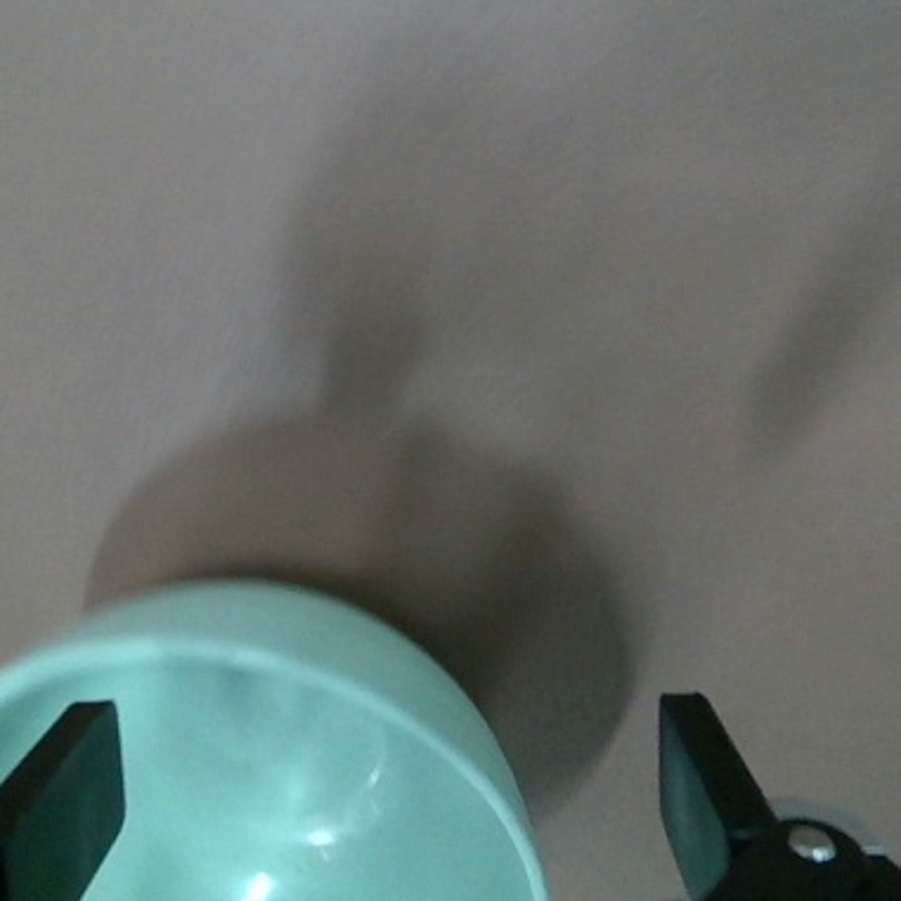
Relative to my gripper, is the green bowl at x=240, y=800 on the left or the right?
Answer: Left, no doubt.
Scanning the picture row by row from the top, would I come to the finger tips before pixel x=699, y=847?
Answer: Yes.
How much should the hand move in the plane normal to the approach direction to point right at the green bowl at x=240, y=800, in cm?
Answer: Move the gripper 4 cm to the left and 6 cm down.
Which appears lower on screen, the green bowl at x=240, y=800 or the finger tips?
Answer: The green bowl at x=240, y=800 is lower in the photo.
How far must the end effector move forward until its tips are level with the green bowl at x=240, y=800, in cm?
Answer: About 6 cm along the axis.
